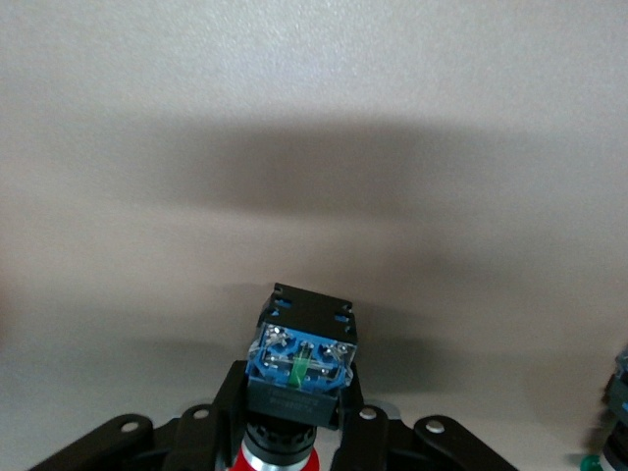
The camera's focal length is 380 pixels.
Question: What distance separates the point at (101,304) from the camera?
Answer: approximately 15.5 centimeters

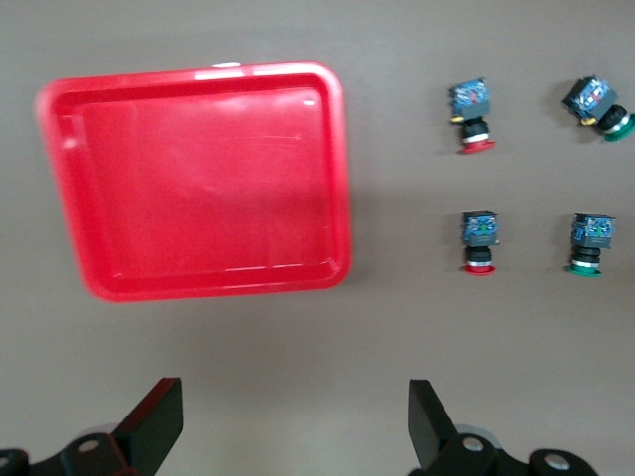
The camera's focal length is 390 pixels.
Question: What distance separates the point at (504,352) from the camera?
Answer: approximately 55.3 centimeters

